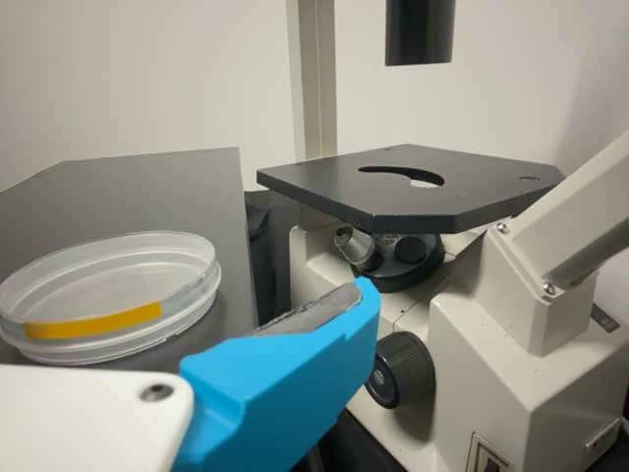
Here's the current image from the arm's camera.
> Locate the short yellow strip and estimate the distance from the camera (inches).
column 93, row 323, 6 inches
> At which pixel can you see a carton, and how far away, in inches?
no carton visible
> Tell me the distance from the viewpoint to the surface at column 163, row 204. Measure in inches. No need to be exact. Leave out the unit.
15
